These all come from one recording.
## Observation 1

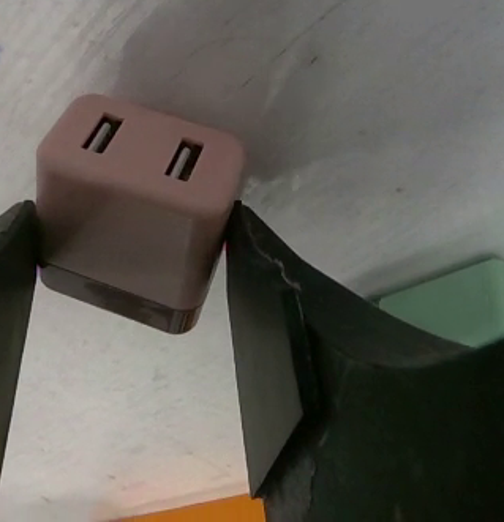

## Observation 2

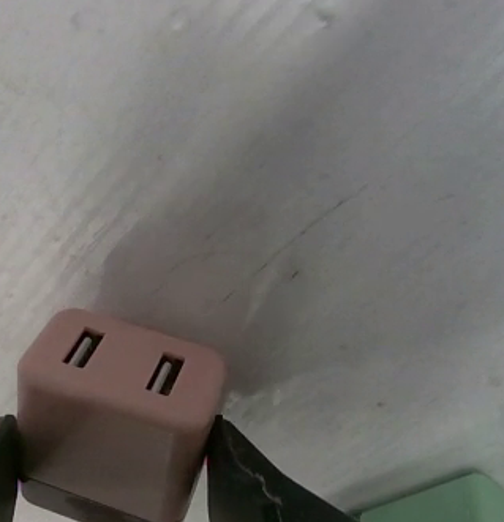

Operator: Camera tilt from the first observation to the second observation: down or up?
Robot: up
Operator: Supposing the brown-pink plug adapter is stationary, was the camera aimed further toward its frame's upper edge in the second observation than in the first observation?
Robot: yes
